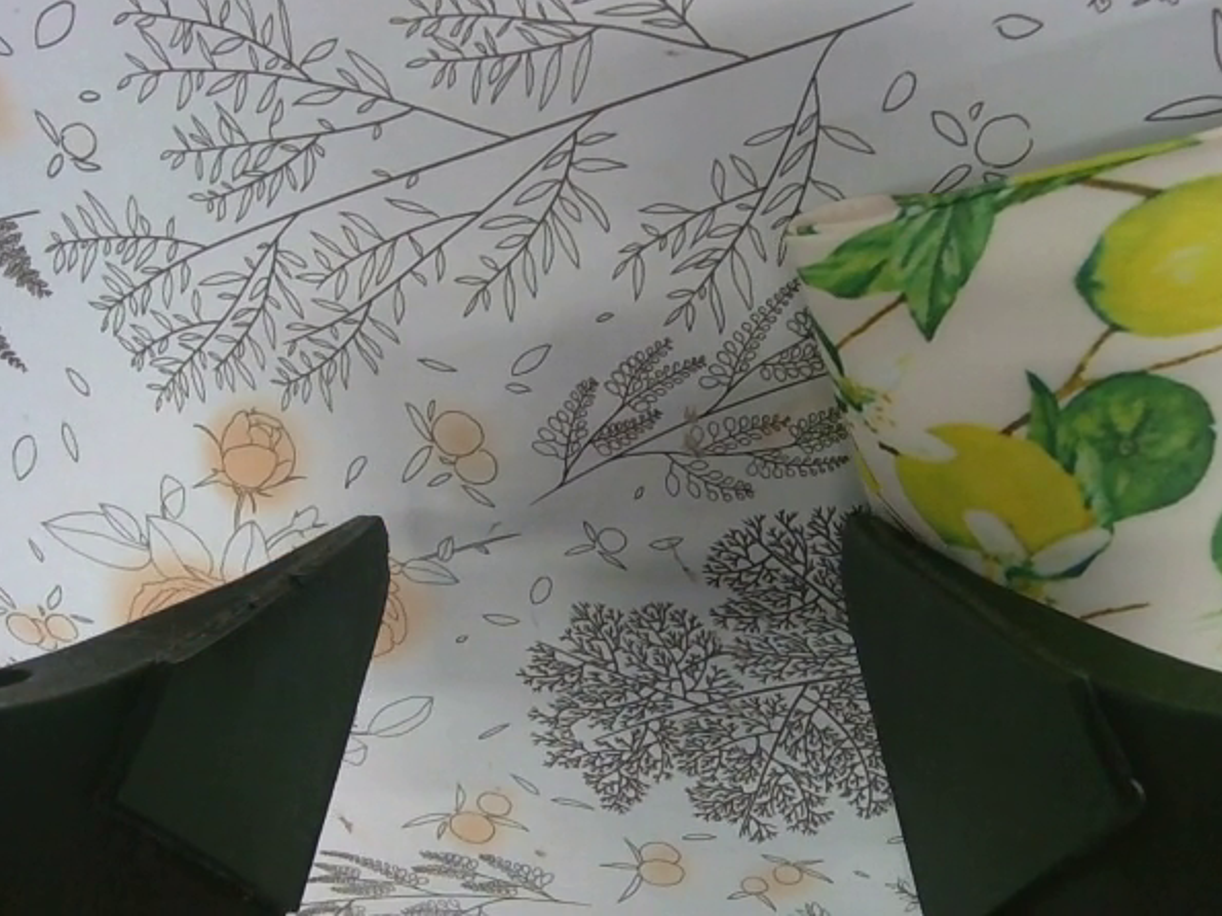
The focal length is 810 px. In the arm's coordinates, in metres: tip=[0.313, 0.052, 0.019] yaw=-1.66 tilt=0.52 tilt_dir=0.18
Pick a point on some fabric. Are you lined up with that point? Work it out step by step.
Fabric: pixel (395, 226)
Spot straight below the gripper: (621, 514)
Error right in the image ≈ -0.039 m
Error up in the image ≈ 0.055 m
Image right, in the arm's axes = (cos(yaw), sin(yaw)) = (cos(-1.66), sin(-1.66)) = (-0.089, -0.996)
Image up, in the arm's axes = (-sin(yaw), cos(yaw)) = (0.996, -0.089)
Move = error right × image right + error up × image up = -0.039 × (-0.089, -0.996) + 0.055 × (0.996, -0.089) = (0.058, 0.034) m
New position = tip + move = (0.313, 0.052) + (0.058, 0.034) = (0.371, 0.086) m
Length of the move = √(0.058² + 0.034²) = 0.067 m
Lined up (within 0.02 m)? 0.067 ≥ 0.02, so no
